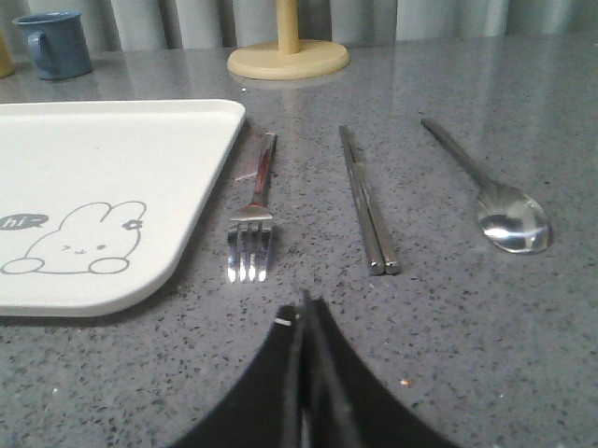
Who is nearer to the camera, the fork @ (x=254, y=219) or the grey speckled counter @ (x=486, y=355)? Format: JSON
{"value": "grey speckled counter"}
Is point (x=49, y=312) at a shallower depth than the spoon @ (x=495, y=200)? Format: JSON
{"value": true}
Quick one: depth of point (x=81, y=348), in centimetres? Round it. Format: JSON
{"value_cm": 19}
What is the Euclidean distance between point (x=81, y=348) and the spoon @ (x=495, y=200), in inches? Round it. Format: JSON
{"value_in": 9}
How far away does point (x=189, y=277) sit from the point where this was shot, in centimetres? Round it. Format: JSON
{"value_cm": 23}
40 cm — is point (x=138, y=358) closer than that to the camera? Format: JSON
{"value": true}
